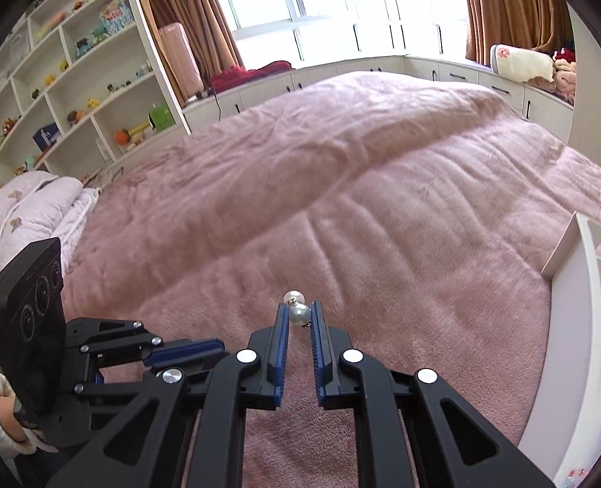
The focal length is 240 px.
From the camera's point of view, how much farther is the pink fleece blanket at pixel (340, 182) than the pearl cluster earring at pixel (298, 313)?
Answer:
About 20.8 centimetres
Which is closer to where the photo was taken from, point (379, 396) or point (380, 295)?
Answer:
Point (379, 396)
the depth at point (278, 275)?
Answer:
About 25.0 centimetres
